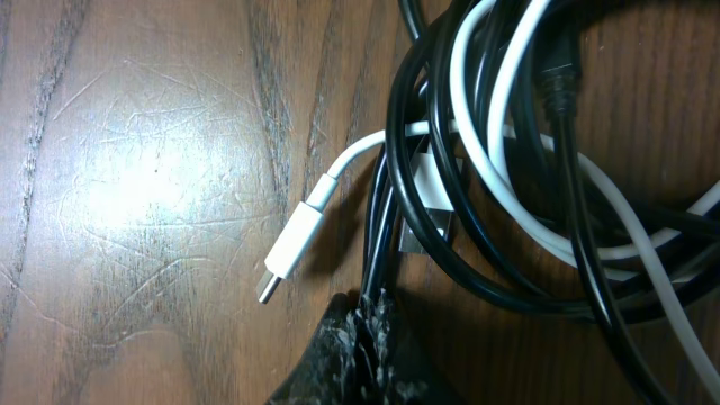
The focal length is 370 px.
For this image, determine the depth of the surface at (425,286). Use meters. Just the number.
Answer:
0.098
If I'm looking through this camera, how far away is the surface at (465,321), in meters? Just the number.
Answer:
0.098
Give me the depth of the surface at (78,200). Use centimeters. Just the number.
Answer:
10.2
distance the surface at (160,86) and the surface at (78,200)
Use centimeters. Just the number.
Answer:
4.0
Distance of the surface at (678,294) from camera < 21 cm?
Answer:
yes
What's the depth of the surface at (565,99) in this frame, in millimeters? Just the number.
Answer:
79
